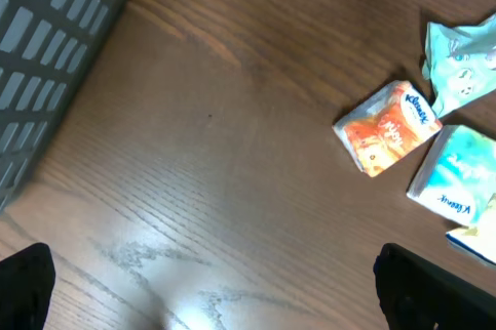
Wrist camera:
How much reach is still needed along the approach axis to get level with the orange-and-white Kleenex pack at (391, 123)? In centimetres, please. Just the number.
18.4

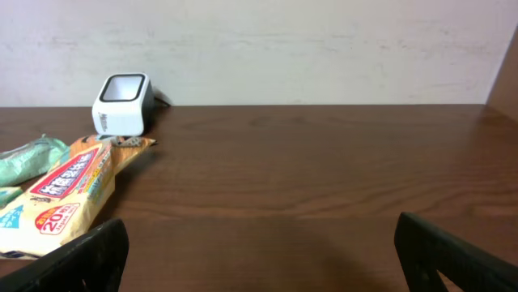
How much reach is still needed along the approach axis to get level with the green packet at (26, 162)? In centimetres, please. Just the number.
25.2

